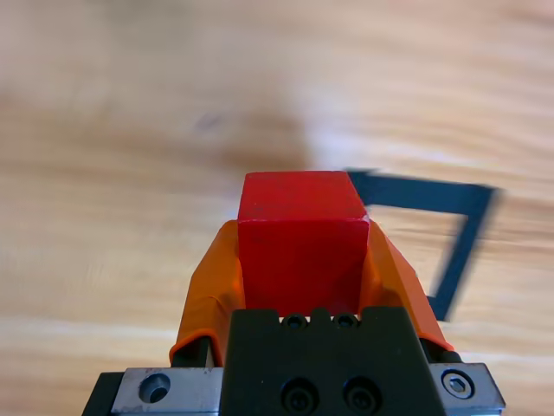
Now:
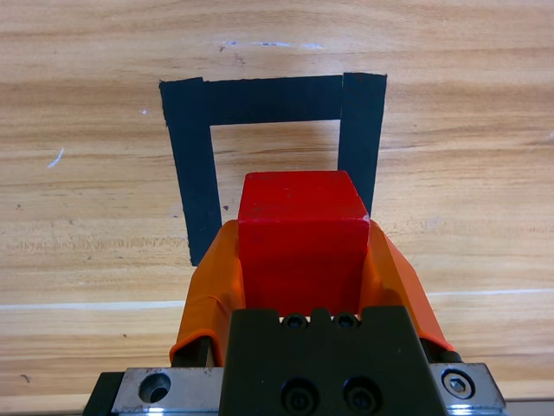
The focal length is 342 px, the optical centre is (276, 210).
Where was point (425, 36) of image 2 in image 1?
[525, 167]
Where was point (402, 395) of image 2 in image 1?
on the gripper
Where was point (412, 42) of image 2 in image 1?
[515, 170]
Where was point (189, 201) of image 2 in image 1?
hidden
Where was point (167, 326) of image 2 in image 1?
hidden
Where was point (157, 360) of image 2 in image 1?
hidden
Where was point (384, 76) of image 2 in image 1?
[492, 189]
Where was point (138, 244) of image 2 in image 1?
hidden
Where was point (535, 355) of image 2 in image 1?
out of view
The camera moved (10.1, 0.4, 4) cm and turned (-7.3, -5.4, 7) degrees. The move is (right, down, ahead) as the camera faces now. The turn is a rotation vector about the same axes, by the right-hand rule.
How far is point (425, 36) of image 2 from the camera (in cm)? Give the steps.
In image 1: (525, 167)
Lens distortion: small
With the camera's turn undone = (525, 167) rotated by (7.3, 5.4, -7) degrees = (576, 81)
Disparity in x = 576 − 425 = 151 px
Pixels from centre = 576 − 276 = 300 px
Depth = (focal length × move right − pixels from centre × move ahead) / disparity = (342 × 10.1 − 300 × 4) / 151 = (3454.2 − 1200) / 151 = 2254.2 / 151 = 14.9 cm
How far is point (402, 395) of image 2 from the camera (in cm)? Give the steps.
In image 1: it moves with the camera, so can't triangulate
Depth by eye ≈ 6.0 cm
